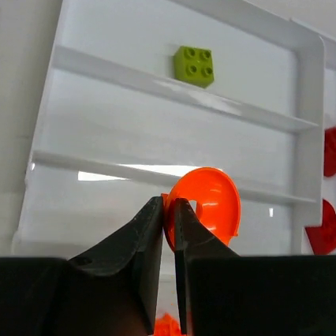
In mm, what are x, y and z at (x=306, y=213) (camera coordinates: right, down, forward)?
(141, 47, 305)

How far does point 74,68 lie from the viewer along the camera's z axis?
0.26 metres

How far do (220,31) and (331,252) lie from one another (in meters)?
0.27

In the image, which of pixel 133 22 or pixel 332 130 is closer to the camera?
pixel 133 22

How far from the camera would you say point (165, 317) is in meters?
0.26

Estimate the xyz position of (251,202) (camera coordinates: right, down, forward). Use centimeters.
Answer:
(8.4, 3.4, 30.5)

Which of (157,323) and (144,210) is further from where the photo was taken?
(157,323)

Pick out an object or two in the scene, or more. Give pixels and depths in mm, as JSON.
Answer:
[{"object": "green lego", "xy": [195, 64], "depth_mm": 281}, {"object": "round orange lego", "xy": [206, 200], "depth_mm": 160}]

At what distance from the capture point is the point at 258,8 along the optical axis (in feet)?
0.98

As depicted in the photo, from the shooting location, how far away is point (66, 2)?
0.820 ft

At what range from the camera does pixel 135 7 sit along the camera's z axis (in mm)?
289

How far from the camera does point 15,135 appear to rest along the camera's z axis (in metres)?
0.24

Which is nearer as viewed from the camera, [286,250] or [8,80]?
[8,80]

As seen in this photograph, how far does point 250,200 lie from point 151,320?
0.717 feet

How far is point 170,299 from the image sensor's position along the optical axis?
266mm

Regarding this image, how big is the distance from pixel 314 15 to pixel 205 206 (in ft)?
1.16

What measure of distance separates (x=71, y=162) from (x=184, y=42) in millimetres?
161

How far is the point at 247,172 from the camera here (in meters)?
0.31
